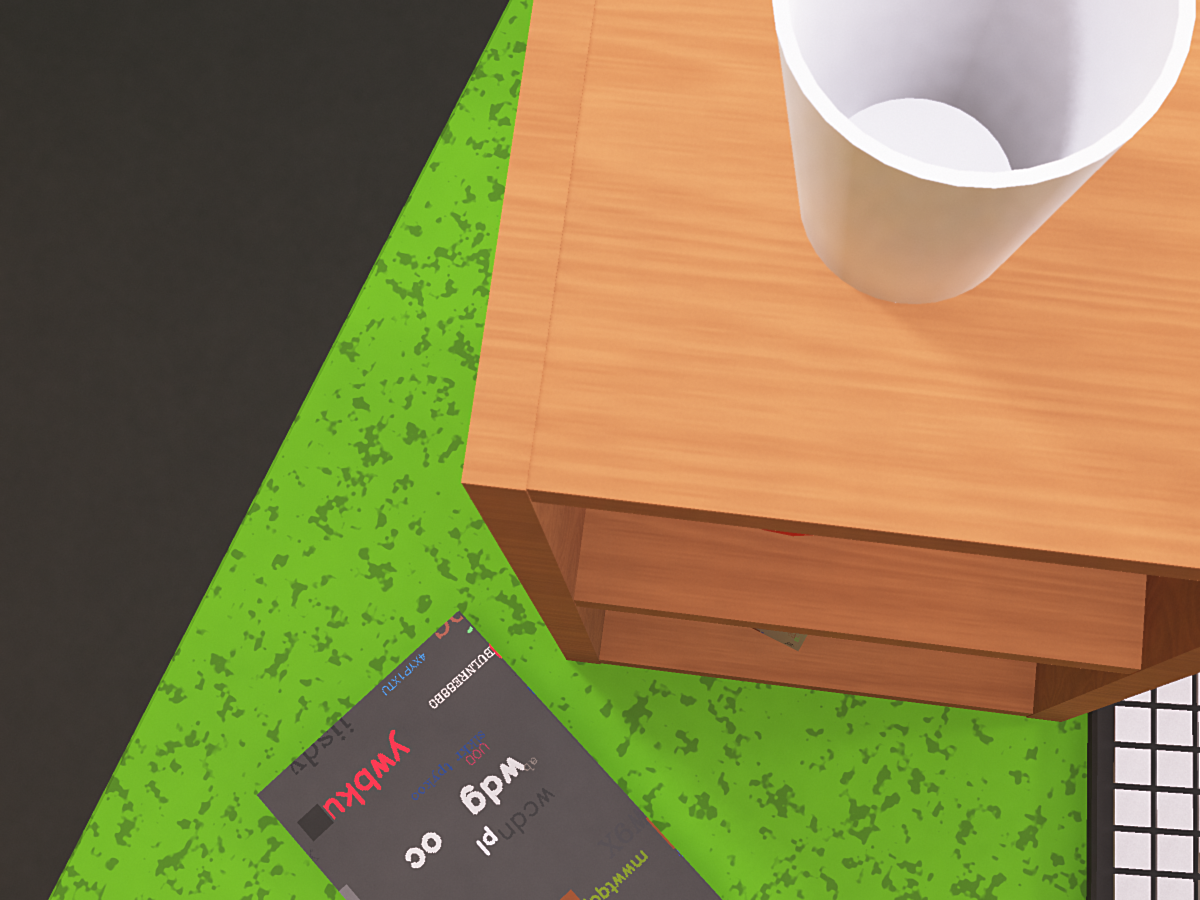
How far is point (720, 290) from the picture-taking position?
453 mm

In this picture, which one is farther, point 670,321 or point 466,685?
point 466,685

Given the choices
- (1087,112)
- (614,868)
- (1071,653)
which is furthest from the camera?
(614,868)

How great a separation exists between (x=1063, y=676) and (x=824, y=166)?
17.25 inches

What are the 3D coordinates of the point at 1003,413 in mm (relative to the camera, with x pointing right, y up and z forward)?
(102, 9, 442)

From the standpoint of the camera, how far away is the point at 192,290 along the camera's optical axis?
1.57 meters

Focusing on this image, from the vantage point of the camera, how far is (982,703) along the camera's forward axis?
81.4 cm

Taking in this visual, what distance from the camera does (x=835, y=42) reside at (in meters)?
0.41

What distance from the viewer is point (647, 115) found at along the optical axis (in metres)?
0.47

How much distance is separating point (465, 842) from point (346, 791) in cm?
6.1

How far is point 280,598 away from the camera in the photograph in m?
0.86

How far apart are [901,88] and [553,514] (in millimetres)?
161

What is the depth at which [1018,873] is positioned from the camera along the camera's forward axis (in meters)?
0.81

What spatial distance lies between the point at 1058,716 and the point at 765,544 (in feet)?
0.80

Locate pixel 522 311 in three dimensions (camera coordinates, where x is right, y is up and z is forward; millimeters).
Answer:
(-20, 36, 454)

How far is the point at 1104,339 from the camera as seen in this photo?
1.460 ft

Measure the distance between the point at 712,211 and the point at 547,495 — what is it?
3.40 inches

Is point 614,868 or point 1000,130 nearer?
point 1000,130

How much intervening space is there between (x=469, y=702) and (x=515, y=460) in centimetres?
40.2

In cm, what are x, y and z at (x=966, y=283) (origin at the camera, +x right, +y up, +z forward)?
(9.1, 4.1, 43.3)

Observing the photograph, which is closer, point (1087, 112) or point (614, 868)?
point (1087, 112)

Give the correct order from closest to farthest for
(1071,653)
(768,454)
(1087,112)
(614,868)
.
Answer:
(1087,112)
(768,454)
(1071,653)
(614,868)

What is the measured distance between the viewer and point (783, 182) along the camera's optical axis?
459mm
